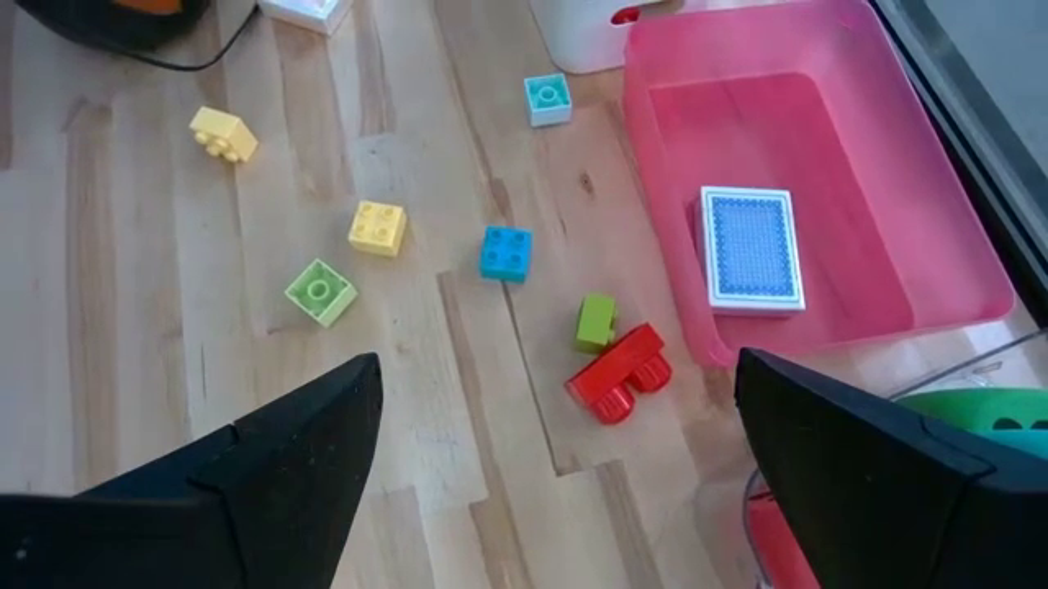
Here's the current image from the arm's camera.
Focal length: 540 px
<question>Is a small rightward camera yaw a good way to centre the small olive-green block at <321, 293>?</question>
<answer>no</answer>
<question>If a cover slid in from the right edge of the image, would the blue four-stud block at <508, 239> be hidden before or after the yellow block at <223, 136>?</question>
<answer>before</answer>
<question>To move the view from the yellow block at <223, 136> over to the blue four-stud block at <508, 239>, should the camera pan left or right?</question>
<answer>right</answer>
<question>Would it be wrong to say the part of the pink tray at <770, 100> is in the right half of the picture?</question>
<answer>no</answer>
<question>In a vertically flipped version of this photo, is the pink tray at <770, 100> on the right or left?</question>
<answer>right</answer>
